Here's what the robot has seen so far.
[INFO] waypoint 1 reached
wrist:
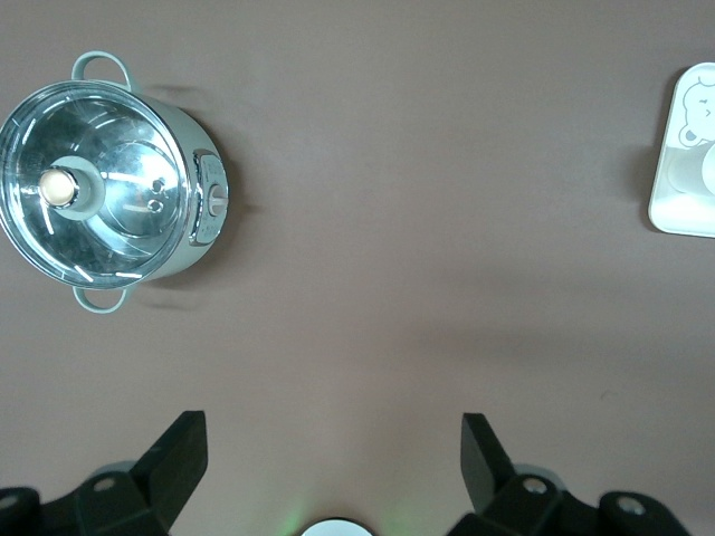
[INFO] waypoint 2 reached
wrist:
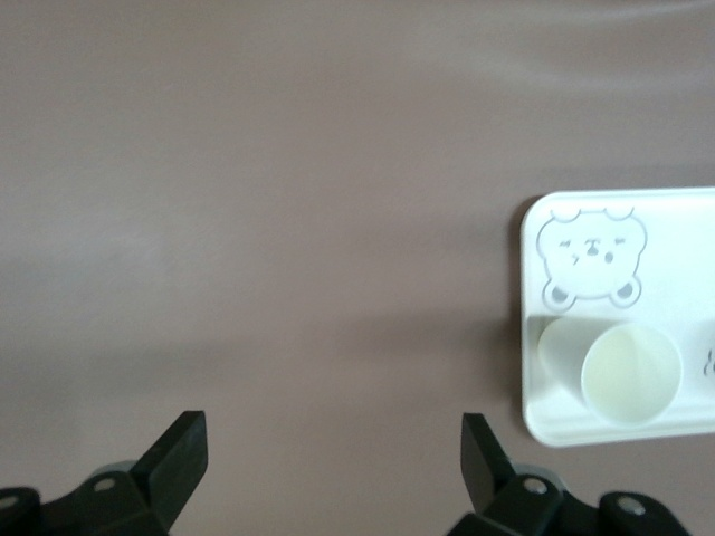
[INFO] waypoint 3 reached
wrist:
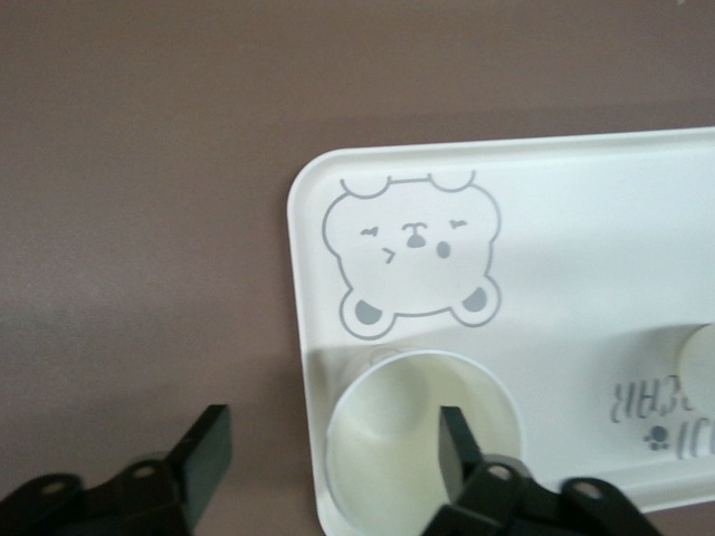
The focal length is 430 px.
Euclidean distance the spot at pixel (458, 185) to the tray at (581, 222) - 7.9cm
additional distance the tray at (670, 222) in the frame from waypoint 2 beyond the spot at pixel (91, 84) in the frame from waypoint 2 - 5.1cm
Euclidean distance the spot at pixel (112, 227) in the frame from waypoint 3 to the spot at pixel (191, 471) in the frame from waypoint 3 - 15.5cm
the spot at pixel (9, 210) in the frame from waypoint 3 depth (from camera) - 22.0cm
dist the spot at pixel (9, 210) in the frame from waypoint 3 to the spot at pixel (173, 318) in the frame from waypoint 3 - 9.9cm
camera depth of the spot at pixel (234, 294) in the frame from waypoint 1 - 65.1cm
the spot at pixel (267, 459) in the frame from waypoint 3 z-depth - 23.3cm
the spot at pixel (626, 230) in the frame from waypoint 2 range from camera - 38.0cm
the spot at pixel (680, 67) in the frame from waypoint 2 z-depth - 37.8cm
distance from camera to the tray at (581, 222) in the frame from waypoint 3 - 25.8cm
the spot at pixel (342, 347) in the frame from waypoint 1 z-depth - 65.5cm
